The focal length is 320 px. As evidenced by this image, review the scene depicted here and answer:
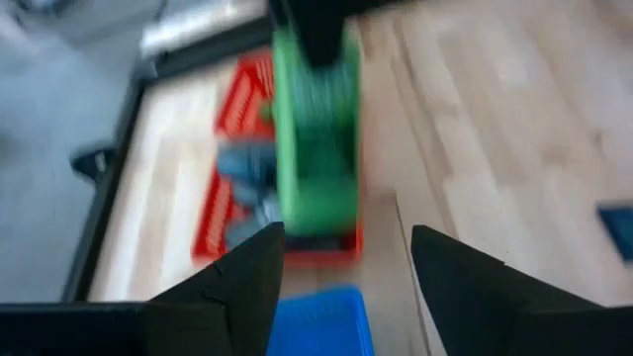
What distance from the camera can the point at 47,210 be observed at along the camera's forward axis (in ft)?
5.722

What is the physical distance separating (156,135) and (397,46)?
1.210ft

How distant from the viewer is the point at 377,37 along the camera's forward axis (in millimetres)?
460

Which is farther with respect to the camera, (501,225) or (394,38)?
(394,38)

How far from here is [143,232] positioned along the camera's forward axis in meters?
0.378

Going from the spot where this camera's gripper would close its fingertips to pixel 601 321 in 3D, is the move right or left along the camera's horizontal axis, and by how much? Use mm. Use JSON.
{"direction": "right", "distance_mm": 28}

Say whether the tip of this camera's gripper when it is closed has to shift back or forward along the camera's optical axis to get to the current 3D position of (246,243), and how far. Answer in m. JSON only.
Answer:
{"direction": "back", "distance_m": 0.021}

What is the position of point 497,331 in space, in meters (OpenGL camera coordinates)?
(0.036, -0.030, -0.063)

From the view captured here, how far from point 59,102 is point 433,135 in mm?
2896

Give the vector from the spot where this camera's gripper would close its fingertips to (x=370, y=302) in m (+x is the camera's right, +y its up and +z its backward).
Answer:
(0.033, -0.081, -0.156)

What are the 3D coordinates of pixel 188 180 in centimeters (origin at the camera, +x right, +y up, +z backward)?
(-16.6, 0.1, -40.7)

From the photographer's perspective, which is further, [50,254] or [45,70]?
[45,70]

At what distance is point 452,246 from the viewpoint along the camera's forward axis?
0.086m

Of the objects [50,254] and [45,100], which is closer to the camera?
[50,254]

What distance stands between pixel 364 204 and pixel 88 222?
0.344m

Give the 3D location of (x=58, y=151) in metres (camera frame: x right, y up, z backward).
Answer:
(-1.646, 0.187, -2.003)

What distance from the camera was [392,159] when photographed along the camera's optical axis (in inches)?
13.24

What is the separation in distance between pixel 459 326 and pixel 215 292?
58 mm

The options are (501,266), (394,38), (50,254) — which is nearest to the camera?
(501,266)

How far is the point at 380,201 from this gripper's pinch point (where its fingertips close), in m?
0.210

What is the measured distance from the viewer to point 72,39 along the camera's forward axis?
2.759 m

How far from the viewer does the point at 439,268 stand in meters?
0.086

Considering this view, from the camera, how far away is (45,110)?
7.635 feet

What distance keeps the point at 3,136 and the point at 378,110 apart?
3038 mm

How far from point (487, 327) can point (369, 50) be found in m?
0.439

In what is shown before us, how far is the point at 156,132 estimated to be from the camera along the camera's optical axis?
48.0cm

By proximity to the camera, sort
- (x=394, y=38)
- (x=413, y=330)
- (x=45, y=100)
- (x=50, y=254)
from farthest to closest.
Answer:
(x=45, y=100)
(x=50, y=254)
(x=394, y=38)
(x=413, y=330)
